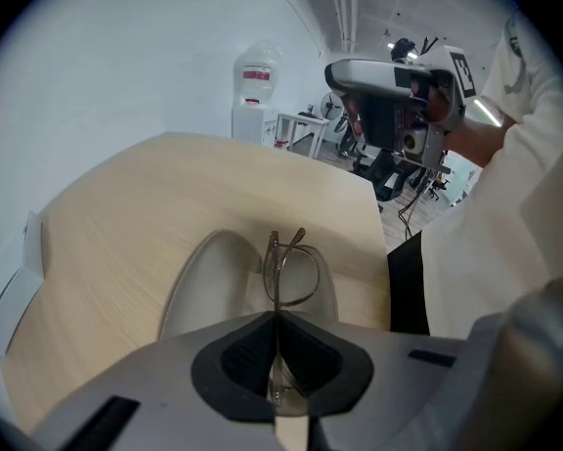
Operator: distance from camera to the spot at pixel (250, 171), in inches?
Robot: Approximately 14.0 in
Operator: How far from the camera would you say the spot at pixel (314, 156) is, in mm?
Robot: Approximately 2414 mm
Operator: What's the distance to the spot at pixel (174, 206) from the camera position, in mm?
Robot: Approximately 239 mm
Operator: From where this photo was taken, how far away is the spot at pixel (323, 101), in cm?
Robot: Approximately 334.5 cm
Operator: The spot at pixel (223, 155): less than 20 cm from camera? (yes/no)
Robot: No
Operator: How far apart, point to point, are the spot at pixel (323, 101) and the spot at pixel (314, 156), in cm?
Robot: Approximately 246.8 cm
